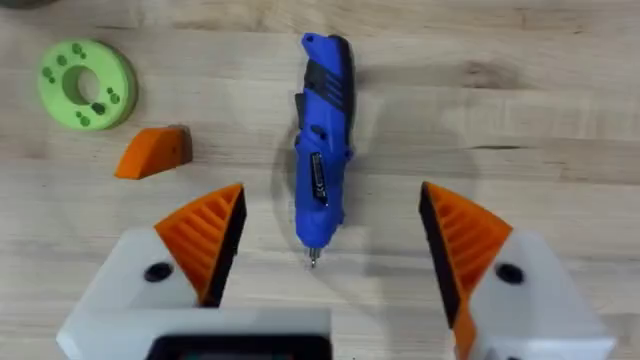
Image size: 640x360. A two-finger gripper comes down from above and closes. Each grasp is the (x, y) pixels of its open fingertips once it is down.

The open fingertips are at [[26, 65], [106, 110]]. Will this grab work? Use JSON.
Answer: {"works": false, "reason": "finger_hits_object"}

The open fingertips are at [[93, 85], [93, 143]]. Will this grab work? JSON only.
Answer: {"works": true}

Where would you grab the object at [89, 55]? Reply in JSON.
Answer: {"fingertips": [[93, 31], [93, 84]]}

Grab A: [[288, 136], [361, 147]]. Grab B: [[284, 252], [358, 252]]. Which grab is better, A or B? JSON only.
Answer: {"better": "A", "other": "slips"}

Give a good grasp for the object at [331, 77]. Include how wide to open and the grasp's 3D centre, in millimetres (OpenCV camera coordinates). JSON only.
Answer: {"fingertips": [[285, 142], [363, 144]], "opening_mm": 78, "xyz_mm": [0, -30, 363]}

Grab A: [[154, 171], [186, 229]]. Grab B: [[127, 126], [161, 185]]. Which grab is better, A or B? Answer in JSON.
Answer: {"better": "B", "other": "finger_hits_object"}

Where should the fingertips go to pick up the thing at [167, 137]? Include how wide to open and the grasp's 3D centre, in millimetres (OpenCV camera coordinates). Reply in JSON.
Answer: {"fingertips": [[128, 134], [167, 173]], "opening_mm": 48, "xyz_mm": [-156, -18, 324]}

